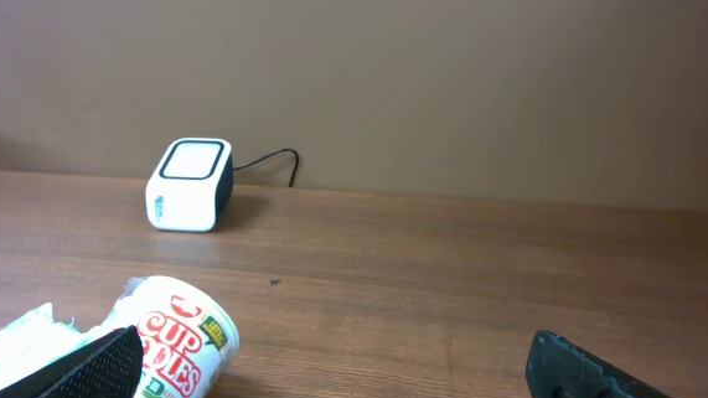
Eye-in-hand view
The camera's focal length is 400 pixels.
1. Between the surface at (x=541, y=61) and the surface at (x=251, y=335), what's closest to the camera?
the surface at (x=251, y=335)
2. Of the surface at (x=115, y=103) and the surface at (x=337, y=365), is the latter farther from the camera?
no
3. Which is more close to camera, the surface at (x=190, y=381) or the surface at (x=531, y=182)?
the surface at (x=190, y=381)
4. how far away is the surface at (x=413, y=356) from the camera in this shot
33.6cm
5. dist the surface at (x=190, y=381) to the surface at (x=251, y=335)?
11.4cm
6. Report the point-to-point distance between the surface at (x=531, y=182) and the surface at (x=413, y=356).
38.6cm
